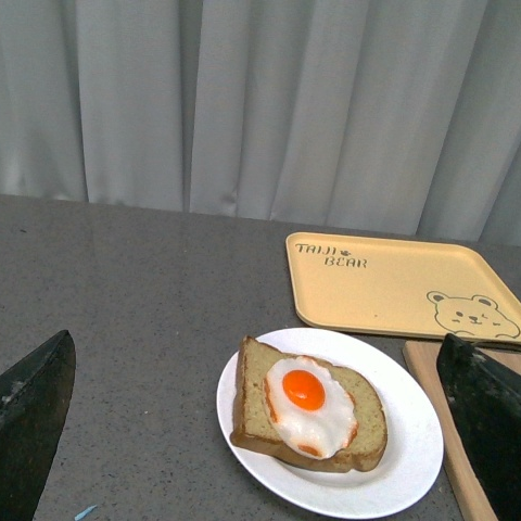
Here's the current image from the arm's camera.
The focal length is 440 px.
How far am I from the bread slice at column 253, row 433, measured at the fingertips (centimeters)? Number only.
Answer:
27.5
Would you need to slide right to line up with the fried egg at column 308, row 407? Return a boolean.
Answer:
true
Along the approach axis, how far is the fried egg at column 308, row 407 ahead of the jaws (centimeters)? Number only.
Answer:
17.5
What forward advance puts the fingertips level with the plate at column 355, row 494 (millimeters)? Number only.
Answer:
121
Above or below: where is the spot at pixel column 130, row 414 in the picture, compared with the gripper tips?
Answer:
below
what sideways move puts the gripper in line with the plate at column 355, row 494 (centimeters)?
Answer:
right 10.0
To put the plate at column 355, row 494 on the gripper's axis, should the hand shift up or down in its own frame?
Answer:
down
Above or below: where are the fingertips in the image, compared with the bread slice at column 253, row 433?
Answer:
above
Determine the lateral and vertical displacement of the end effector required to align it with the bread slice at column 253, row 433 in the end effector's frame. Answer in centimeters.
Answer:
right 2.3 / down 22.5
